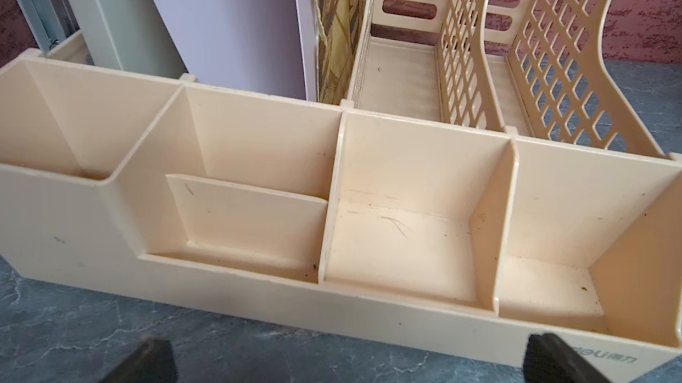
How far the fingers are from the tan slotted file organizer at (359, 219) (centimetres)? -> 11.6cm
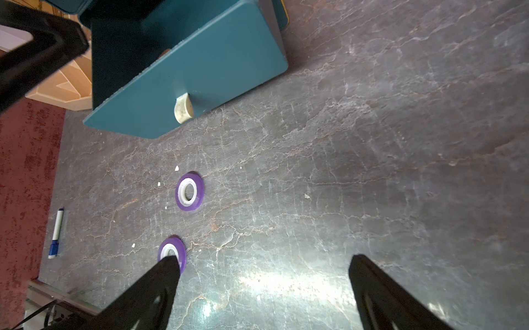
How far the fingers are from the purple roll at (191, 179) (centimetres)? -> 21.7cm
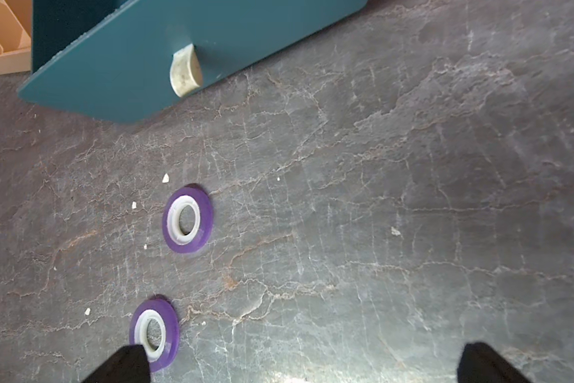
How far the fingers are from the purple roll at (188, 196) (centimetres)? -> 22.4cm
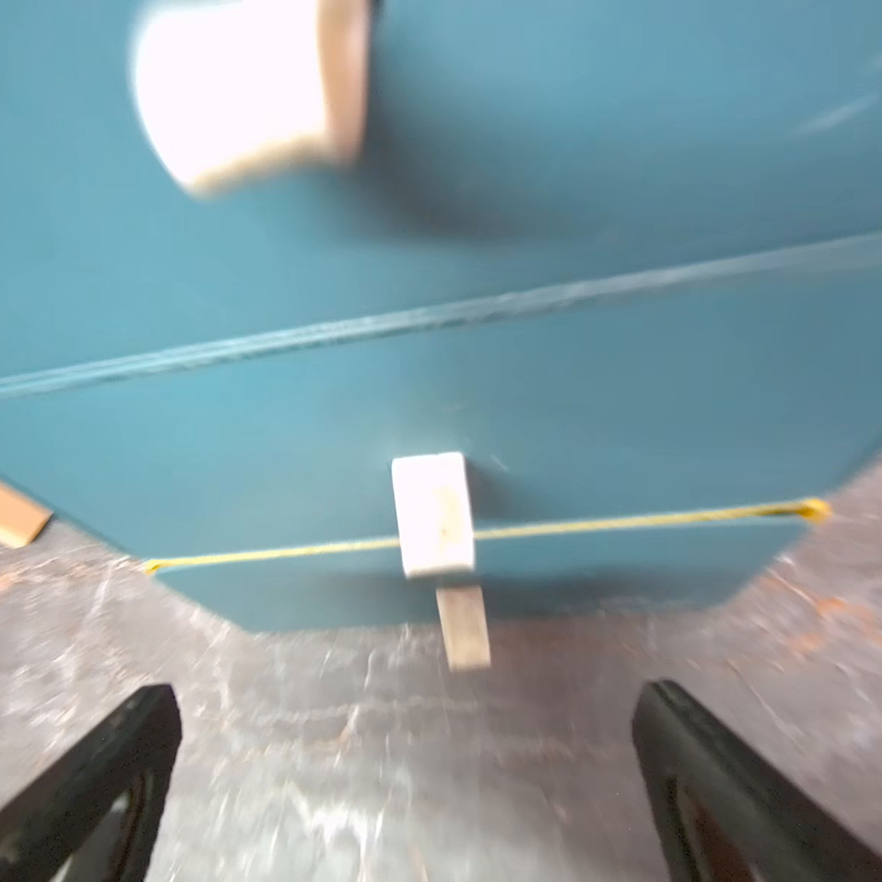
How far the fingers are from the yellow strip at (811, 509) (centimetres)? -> 10.7cm
